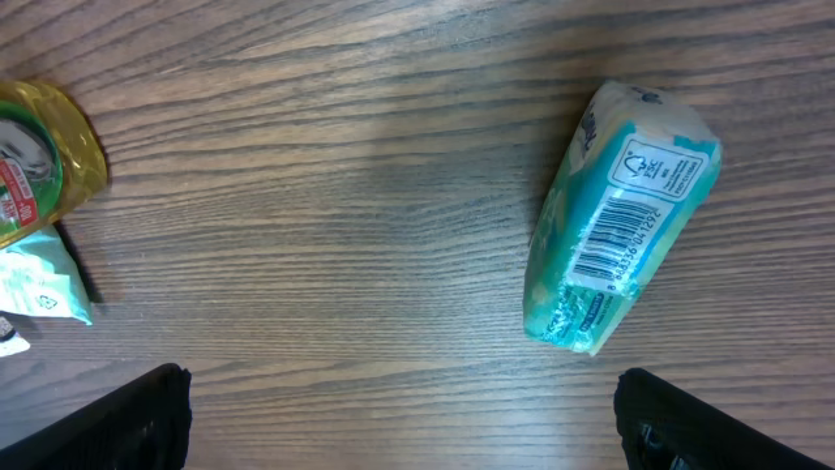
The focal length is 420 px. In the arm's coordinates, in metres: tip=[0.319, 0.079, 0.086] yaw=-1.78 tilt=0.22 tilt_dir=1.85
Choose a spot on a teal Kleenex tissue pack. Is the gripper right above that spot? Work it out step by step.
Teal Kleenex tissue pack: pixel (639, 169)
Where the gripper would land: (459, 204)
Error right in the image ≈ 0.047 m
Error up in the image ≈ 0.041 m
Image right, in the arm's axes = (cos(yaw), sin(yaw)) = (cos(-1.78), sin(-1.78)) = (-0.208, -0.978)
Image up, in the arm's axes = (-sin(yaw), cos(yaw)) = (0.978, -0.208)
Move = error right × image right + error up × image up = 0.047 × (-0.208, -0.978) + 0.041 × (0.978, -0.208) = (0.030, -0.054) m
Goal = tip + move = (0.319, 0.079) + (0.030, -0.054) = (0.349, 0.025) m
Length of the move = √(0.030² + (-0.054)²) = 0.062 m
Lined up (within 0.02 m)? 0.062 ≥ 0.02, so no
